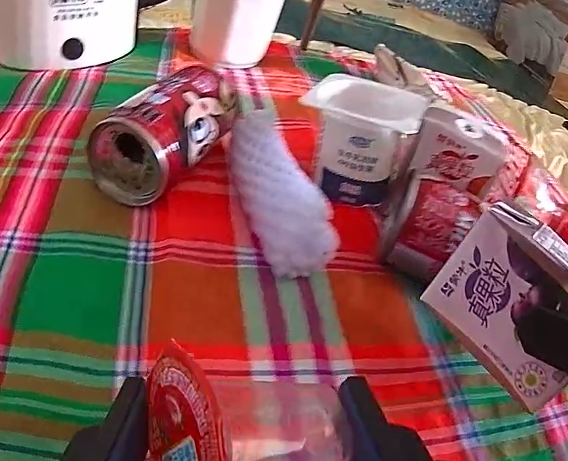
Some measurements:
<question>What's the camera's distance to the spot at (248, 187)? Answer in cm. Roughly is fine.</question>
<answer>Looks like 23cm.</answer>
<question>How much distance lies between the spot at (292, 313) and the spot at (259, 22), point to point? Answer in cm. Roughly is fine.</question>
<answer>~30cm</answer>
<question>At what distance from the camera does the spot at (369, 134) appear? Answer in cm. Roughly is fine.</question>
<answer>Close to 23cm.</answer>
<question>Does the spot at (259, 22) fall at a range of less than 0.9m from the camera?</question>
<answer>yes</answer>
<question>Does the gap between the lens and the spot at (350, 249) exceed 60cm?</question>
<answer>no</answer>
